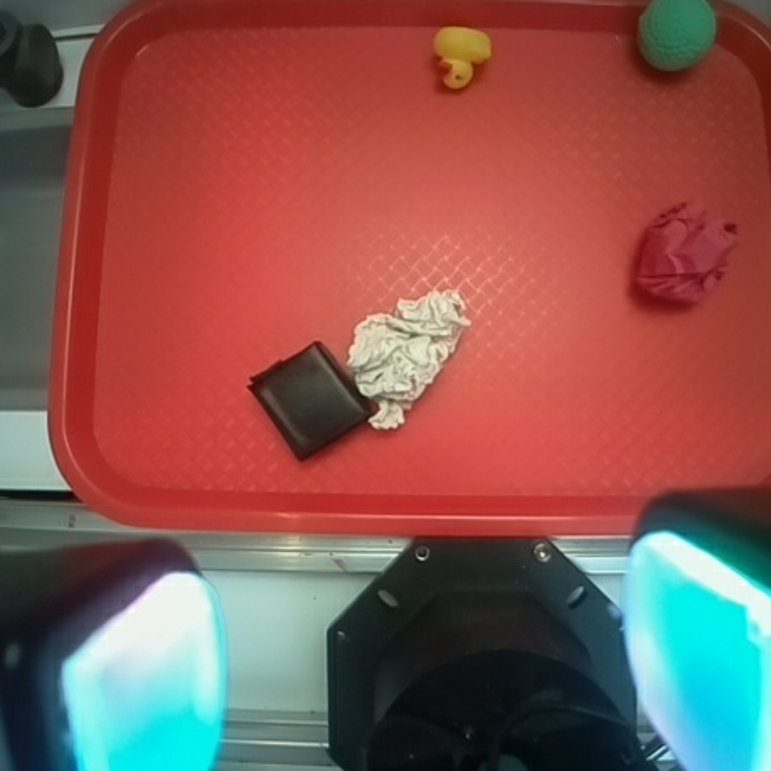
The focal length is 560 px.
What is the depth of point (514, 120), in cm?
30.2
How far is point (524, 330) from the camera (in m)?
0.292
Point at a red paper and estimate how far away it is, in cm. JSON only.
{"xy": [687, 244], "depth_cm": 26.5}
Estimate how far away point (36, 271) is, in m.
0.301
